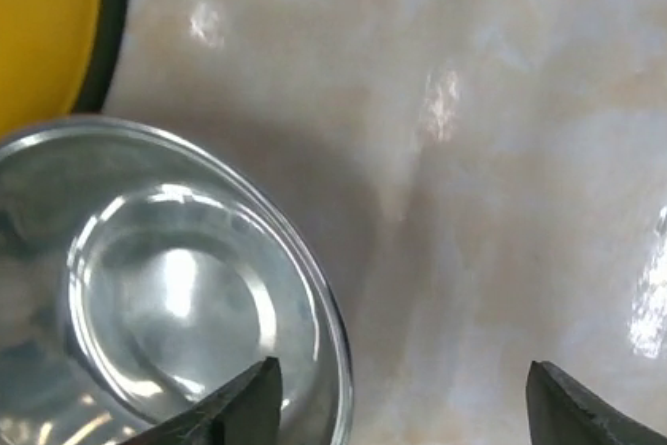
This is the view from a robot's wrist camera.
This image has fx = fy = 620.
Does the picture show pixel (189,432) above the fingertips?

No.

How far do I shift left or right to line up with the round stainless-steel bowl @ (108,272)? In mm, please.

Close to 107 mm to the left.

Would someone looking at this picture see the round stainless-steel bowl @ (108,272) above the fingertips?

Yes.

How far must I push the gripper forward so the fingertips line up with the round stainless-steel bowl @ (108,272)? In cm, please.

6.6 cm ahead.

